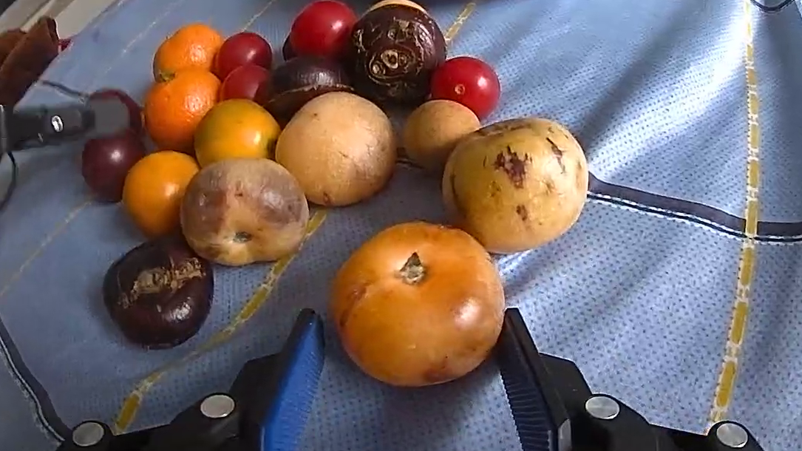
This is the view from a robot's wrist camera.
1. With the gripper opened to 80 mm, will the orange persimmon-like fruit at pixel (419, 293) fit between the fingers? (yes/no)
yes
2. Can you estimate how far the orange persimmon-like fruit at pixel (419, 293) is from the orange-brown fruit at pixel (194, 46)?
201 mm
